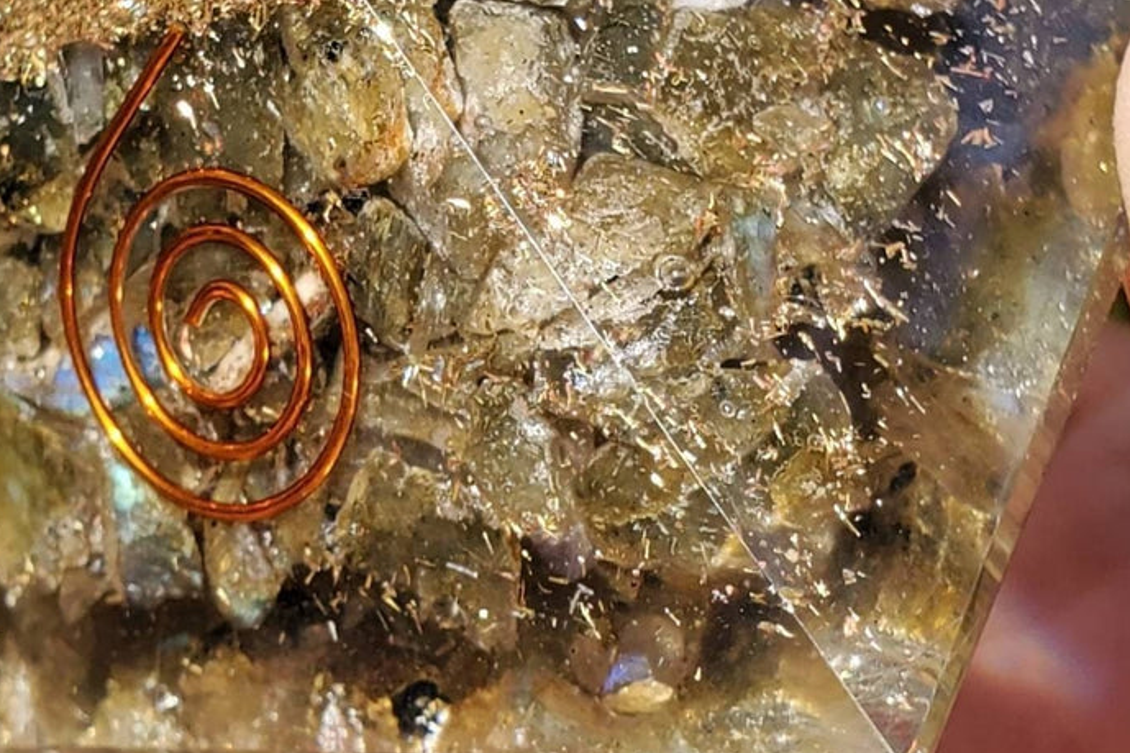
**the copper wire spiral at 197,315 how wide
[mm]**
16 mm

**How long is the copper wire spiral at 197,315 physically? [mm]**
25 mm

